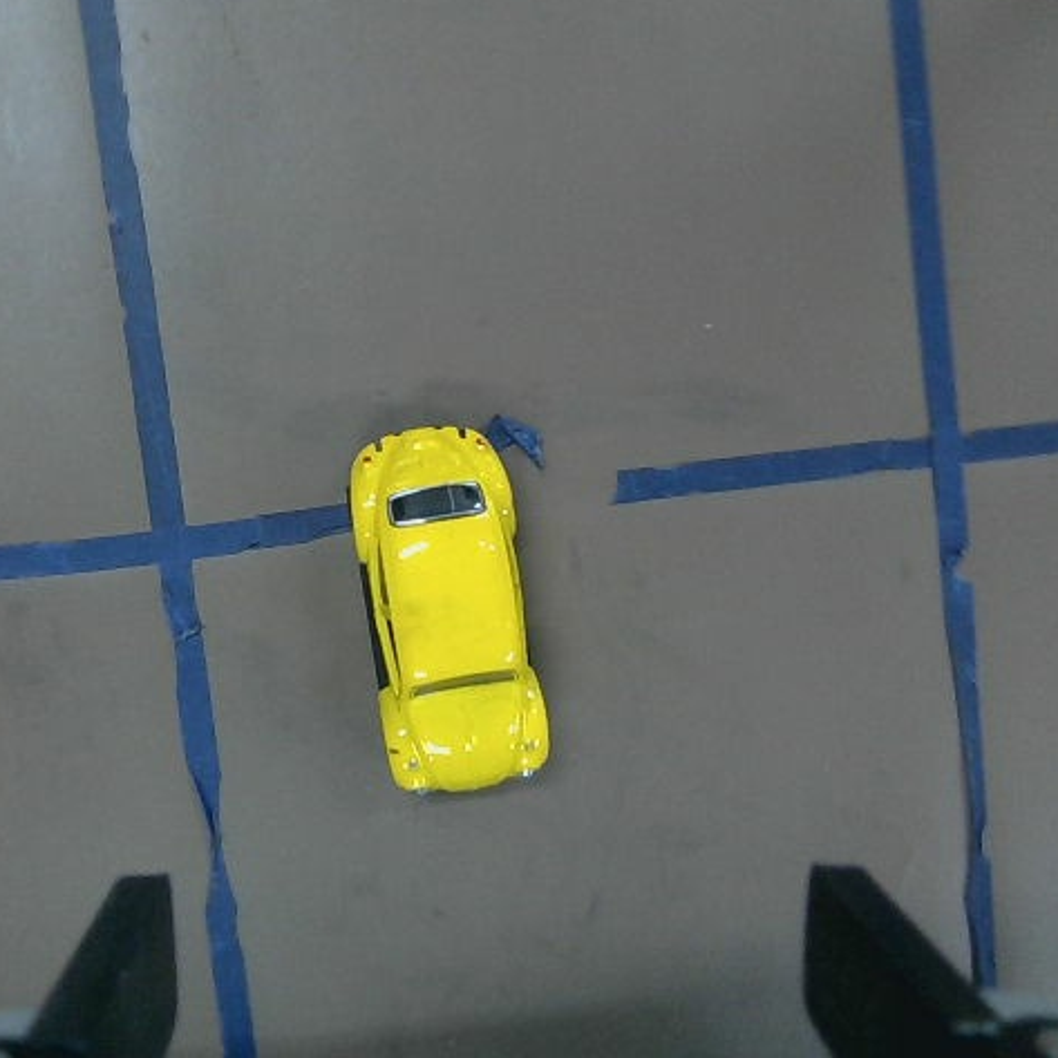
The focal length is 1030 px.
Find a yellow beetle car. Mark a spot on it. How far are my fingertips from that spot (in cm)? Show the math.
Where the fingertips would meet: at (486, 903), depth ≈ 16.0 cm
Yellow beetle car: at (430, 493), depth ≈ 28.5 cm
Ahead = object depth − fingertip depth = 28.5 − 16.0 = 12.5 cm
Right of the fingertips ≈ -0.7 cm
Down from the fingertips ≈ -6.6 cm
Distance = √(ahead² + right² + down²) = √(12.5² + (-0.7)² + (-6.6)²) = 14.2 cm
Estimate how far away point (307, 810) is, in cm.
31.9
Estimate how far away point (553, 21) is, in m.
0.305
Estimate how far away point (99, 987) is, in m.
0.115
